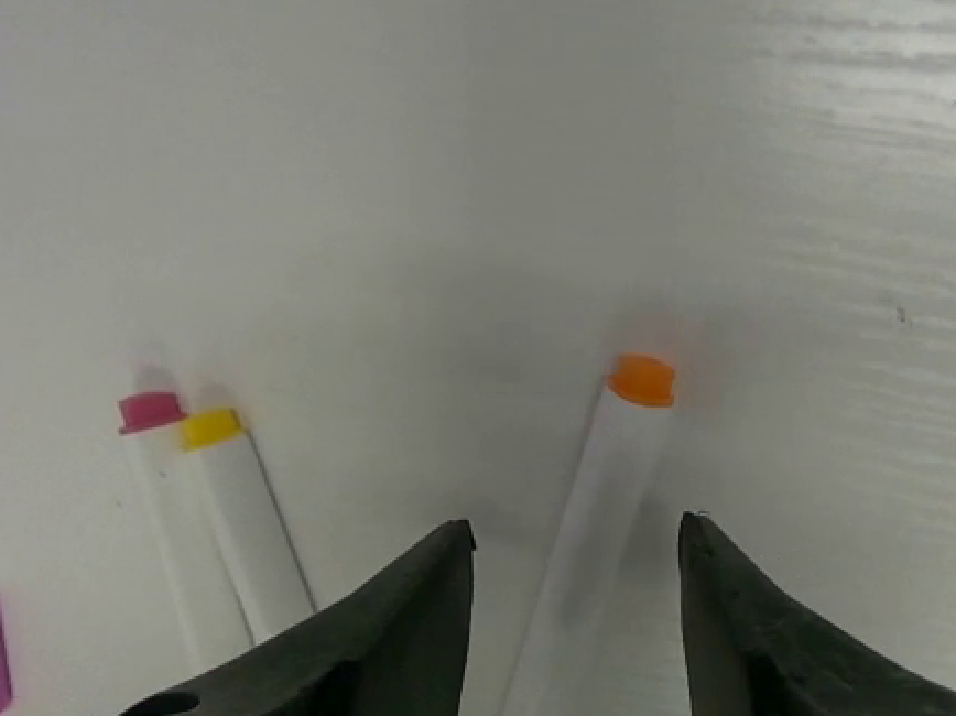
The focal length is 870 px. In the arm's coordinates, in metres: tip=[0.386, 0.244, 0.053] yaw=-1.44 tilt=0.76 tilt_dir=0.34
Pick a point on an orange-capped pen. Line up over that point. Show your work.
Orange-capped pen: at (569, 604)
Going straight down, the gripper lands at: (600, 509)
Gap right in the picture ≈ -0.008 m
Gap up in the picture ≈ -0.020 m
Picture right, in the arm's axes = (cos(yaw), sin(yaw)) = (cos(-1.44), sin(-1.44)) = (0.130, -0.991)
Picture up, in the arm's axes = (-sin(yaw), cos(yaw)) = (0.991, 0.130)
Move = gap right × picture right + gap up × picture up = -0.008 × (0.130, -0.991) + (-0.020) × (0.991, 0.130) = (-0.021, 0.005) m
Target = tip + move = (0.386, 0.244) + (-0.021, 0.005) = (0.365, 0.249) m
Length of the move = √((-0.021)² + 0.005²) = 0.022 m
Lined up to begin with (within 0.02 m)? 0.022 ≥ 0.02, so no
